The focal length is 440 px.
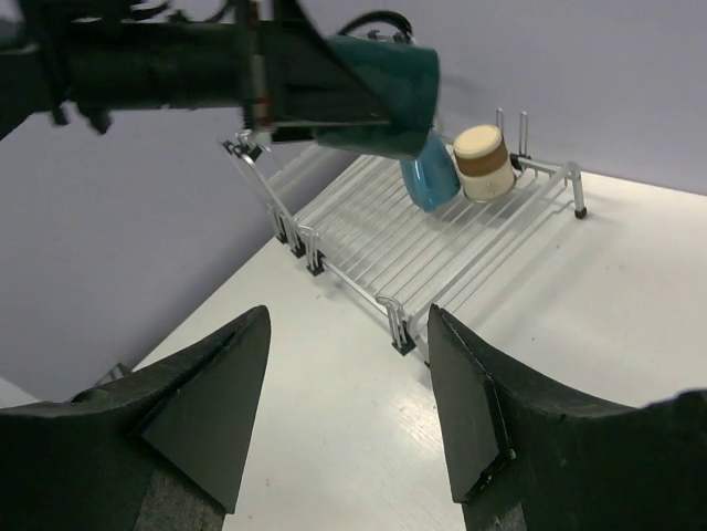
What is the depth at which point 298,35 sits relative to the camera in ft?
0.908

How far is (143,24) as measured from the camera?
10.94 inches

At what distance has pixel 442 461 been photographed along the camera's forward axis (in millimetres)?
460

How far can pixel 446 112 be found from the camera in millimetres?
770

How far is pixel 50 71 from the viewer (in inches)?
10.22

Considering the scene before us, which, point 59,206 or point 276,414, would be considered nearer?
point 276,414

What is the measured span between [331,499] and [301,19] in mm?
466

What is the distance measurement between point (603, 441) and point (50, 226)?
31.47 inches

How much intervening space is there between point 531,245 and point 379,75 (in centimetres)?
38.5

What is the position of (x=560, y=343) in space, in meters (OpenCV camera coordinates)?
(0.226, 0.091, 0.492)

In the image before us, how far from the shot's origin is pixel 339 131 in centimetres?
32.9

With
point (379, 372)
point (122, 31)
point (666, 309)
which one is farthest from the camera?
point (379, 372)

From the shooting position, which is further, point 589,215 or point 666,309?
point 589,215

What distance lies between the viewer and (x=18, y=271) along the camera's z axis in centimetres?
65.4

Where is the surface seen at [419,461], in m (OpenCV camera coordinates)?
(0.062, 0.215, 0.470)

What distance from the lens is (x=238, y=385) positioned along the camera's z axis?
113mm

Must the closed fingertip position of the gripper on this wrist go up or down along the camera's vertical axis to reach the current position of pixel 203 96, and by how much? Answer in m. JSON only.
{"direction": "up", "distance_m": 0.133}

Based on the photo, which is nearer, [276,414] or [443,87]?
[276,414]

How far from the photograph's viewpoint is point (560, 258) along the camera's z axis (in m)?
0.566

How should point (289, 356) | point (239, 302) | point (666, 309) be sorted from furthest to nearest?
1. point (239, 302)
2. point (289, 356)
3. point (666, 309)

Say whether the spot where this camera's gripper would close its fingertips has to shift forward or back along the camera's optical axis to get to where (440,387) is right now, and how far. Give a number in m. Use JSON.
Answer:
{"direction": "back", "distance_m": 0.027}

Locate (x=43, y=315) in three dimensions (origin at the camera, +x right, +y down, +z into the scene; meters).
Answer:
(-0.516, 0.085, 0.697)

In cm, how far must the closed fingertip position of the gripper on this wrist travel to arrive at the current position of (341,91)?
19.7

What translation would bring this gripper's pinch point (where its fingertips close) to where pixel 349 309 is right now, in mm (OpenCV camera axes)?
(-13, 51, 512)

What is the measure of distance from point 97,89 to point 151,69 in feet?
0.122

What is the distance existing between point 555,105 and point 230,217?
23.32 inches

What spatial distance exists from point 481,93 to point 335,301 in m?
0.398
